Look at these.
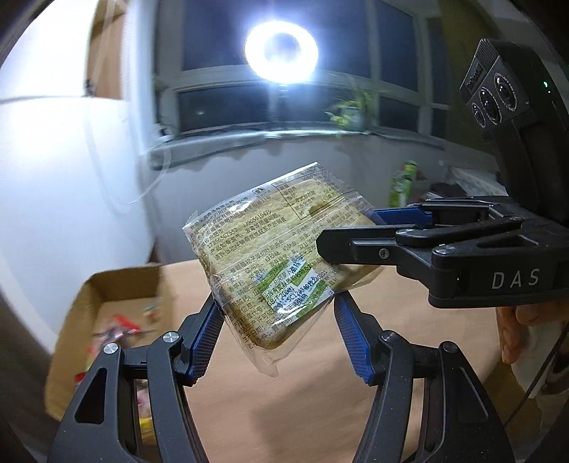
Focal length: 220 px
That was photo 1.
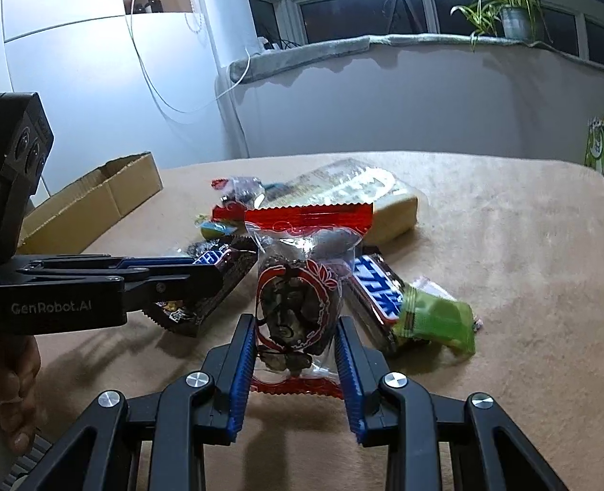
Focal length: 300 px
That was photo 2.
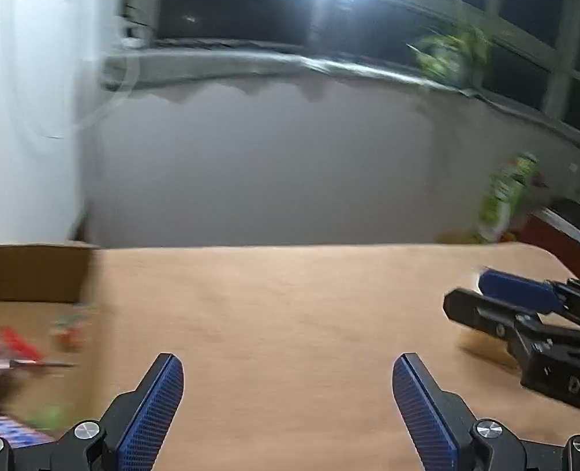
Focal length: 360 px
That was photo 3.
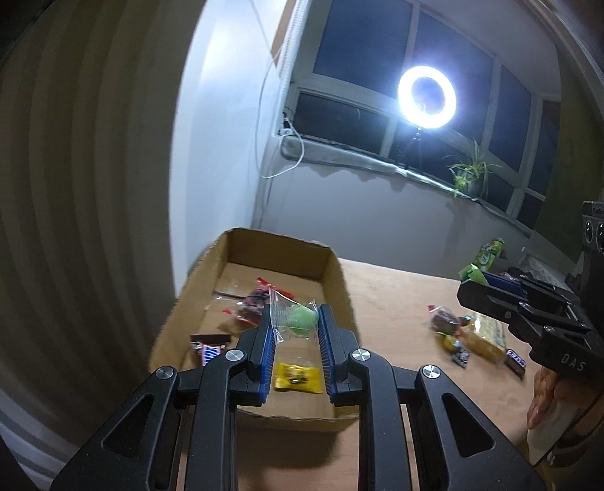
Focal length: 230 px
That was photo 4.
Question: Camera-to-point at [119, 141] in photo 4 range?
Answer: The range from the camera to the point at [119, 141] in photo 4 is 12.0 centimeters.

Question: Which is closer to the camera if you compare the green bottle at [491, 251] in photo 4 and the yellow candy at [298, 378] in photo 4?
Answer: Looking at the green bottle at [491, 251] in photo 4 and the yellow candy at [298, 378] in photo 4, the camera sits closer to the yellow candy.

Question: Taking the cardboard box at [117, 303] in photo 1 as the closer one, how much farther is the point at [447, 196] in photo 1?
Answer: The difference in camera distance, the point at [447, 196] in photo 1 minus the cardboard box at [117, 303] in photo 1, is 60.1 centimeters.

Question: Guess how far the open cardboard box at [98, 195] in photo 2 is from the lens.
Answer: The z-distance from the camera to the open cardboard box at [98, 195] in photo 2 is 32.0 centimeters.

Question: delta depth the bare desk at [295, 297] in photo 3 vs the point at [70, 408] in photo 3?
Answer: The distance from the camera to the bare desk at [295, 297] in photo 3 exceeds that to the point at [70, 408] in photo 3 by 18.7 centimeters.

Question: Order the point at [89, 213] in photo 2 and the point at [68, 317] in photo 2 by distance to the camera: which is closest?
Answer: Of the point at [89, 213] in photo 2 and the point at [68, 317] in photo 2, the lower depth value goes to the point at [68, 317] in photo 2.

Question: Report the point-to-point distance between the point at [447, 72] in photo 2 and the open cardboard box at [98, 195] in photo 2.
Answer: The distance of the point at [447, 72] in photo 2 from the open cardboard box at [98, 195] in photo 2 is about 78.8 centimeters.

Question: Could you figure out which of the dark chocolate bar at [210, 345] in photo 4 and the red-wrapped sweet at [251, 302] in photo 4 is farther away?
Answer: Between the dark chocolate bar at [210, 345] in photo 4 and the red-wrapped sweet at [251, 302] in photo 4, the object deeper in the scene is the red-wrapped sweet.

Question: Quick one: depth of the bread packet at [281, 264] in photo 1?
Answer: As far as I can tell, the bread packet at [281, 264] in photo 1 is 11.2 centimeters from the camera.

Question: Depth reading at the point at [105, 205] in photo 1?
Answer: The camera depth at the point at [105, 205] in photo 1 is 39.2 centimeters.

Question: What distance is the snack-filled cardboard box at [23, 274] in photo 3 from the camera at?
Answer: The snack-filled cardboard box at [23, 274] in photo 3 has a depth from the camera of 25.9 centimeters.

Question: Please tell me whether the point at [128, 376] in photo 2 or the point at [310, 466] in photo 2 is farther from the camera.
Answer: Of the point at [128, 376] in photo 2 and the point at [310, 466] in photo 2, the one farther from the camera is the point at [128, 376] in photo 2.

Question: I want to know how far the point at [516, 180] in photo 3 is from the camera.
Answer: From the lens, the point at [516, 180] in photo 3 is about 89.6 centimeters away.

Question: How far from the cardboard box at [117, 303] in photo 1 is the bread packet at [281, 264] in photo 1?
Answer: Going straight from the bread packet at [281, 264] in photo 1 to the cardboard box at [117, 303] in photo 1 covers 36.1 centimeters.

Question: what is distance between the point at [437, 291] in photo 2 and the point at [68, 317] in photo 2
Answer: The distance from the point at [437, 291] in photo 2 to the point at [68, 317] in photo 2 is 17.5 centimeters.

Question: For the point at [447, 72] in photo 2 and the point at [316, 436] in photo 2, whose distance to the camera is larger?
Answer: Between the point at [447, 72] in photo 2 and the point at [316, 436] in photo 2, the object deeper in the scene is the point at [447, 72] in photo 2.

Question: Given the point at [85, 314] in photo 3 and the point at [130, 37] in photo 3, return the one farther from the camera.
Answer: Of the point at [85, 314] in photo 3 and the point at [130, 37] in photo 3, the more distant from the viewpoint is the point at [130, 37] in photo 3.

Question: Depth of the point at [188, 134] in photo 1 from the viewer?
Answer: The distance from the camera to the point at [188, 134] in photo 1 is 124.4 centimeters.

